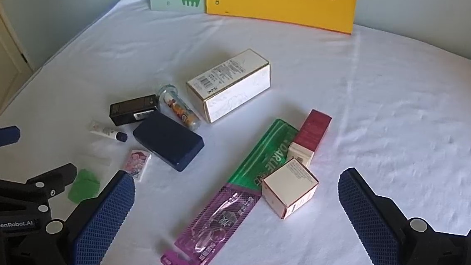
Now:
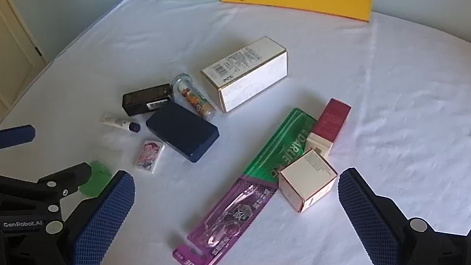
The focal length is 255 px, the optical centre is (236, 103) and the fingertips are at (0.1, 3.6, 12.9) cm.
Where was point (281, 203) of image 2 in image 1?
[265, 210]
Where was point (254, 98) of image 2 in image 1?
[237, 109]
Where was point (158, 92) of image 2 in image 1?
[145, 102]
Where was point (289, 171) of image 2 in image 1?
[272, 179]
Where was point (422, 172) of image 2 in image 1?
[403, 179]
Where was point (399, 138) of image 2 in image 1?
[380, 147]
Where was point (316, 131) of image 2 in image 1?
[298, 141]
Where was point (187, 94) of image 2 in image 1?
[173, 105]
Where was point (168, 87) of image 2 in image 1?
[154, 98]
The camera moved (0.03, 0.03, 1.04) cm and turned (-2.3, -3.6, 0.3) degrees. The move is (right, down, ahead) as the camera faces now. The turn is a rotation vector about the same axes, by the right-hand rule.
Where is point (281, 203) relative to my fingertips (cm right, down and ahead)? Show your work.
Same point in image 1: (265, 210)
Lens distortion: small
Without the rotation = (265, 210) rotated by (2.3, 3.6, -0.3) degrees = (281, 199)
Shift in y = 199 - 203 = -4 px, too small to triangulate
Depth: about 24.6 cm
Right of the camera: about 4.6 cm
Down from the camera: about 10.3 cm
From the fingertips = (right, down, depth) - fingertips = (4.6, 10.3, 24.6) - (0.1, 3.6, 12.9) = (4.5, 6.7, 11.7) cm
Between the fingers? no
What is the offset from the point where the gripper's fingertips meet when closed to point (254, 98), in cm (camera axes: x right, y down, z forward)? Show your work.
Same point in image 1: (237, 109)
Lens distortion: small
Without the rotation = (237, 109) rotated by (2.3, 3.6, -0.3) degrees = (253, 99)
Shift in x = 253 - 254 = -1 px, too small to triangulate
Depth: about 34.4 cm
Right of the camera = (x - centre x) * depth / focal length = (254 - 236) * 34.4 / 255 = 2.4 cm
Down from the camera = (y - centre y) * depth / focal length = (98 - 103) * 34.4 / 255 = -0.7 cm
From the fingertips = (right, down, depth) - fingertips = (2.4, -0.7, 34.4) - (0.1, 3.6, 12.9) = (2.3, -4.3, 21.5) cm
Between the fingers? no
